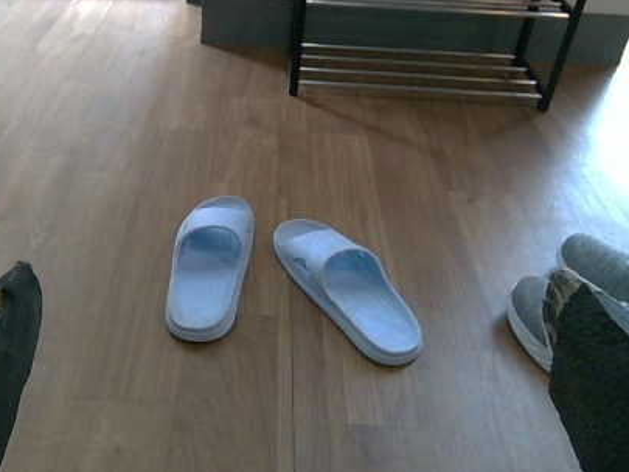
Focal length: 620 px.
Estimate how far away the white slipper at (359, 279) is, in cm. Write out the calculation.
True size ≈ 9.0 cm
Opposite edges: (326, 312), (378, 262)
Size in the image = sqrt((378 - 326)^2 + (312 - 262)^2) = 72 px
Distance = focal length * true size / size in the image = 620 * 9.0 / 72 = 77.5 cm
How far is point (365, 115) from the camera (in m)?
1.10
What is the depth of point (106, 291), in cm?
75.7
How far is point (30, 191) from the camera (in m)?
0.92
